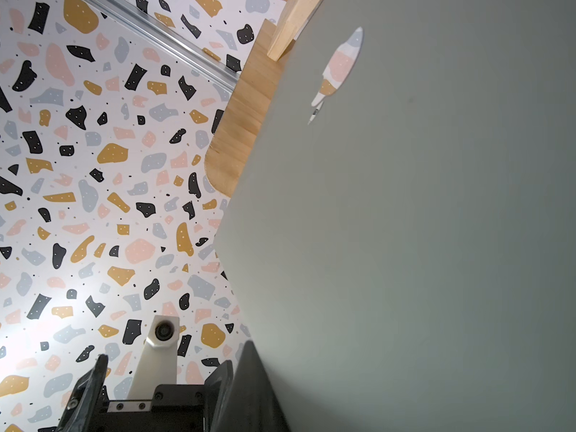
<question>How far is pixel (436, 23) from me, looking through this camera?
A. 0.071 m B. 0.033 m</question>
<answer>A</answer>
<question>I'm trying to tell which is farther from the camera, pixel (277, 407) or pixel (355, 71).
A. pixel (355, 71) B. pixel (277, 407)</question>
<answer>A</answer>
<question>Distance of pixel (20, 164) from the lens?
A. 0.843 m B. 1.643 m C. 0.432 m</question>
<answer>C</answer>
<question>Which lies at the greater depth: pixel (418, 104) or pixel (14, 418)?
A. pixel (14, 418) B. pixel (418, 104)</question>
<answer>A</answer>
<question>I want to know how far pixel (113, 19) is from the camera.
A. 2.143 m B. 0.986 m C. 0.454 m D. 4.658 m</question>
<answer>C</answer>
